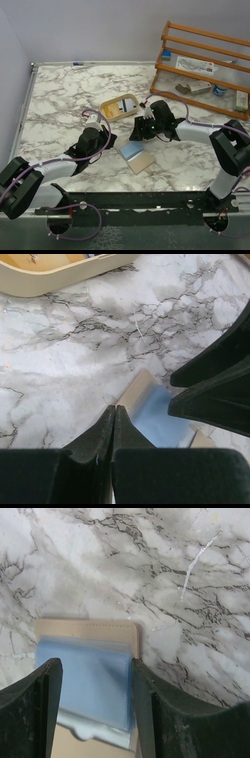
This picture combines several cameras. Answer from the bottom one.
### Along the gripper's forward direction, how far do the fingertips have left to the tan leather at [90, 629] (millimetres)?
About 42 millimetres, forward only.

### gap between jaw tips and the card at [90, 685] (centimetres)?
Around 3.6 centimetres, I'd say.

